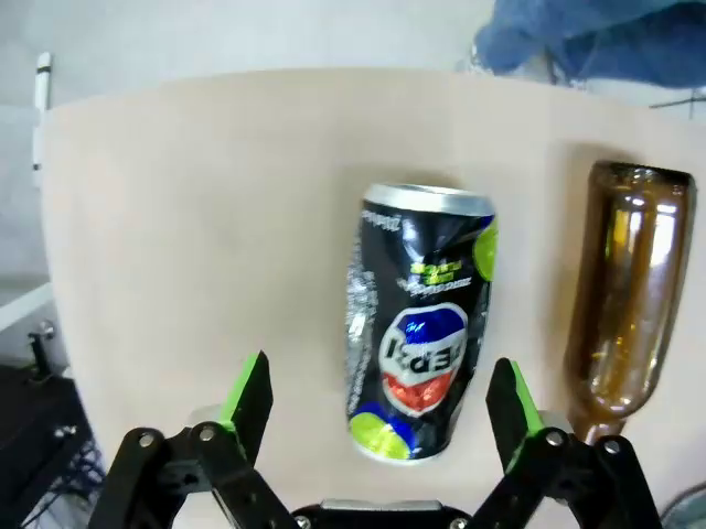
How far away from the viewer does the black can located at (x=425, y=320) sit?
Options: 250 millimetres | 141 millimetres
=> 141 millimetres
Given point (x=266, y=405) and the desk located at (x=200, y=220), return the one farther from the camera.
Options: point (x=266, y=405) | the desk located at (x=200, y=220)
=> the desk located at (x=200, y=220)
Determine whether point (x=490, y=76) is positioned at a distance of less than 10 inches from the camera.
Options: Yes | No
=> Yes
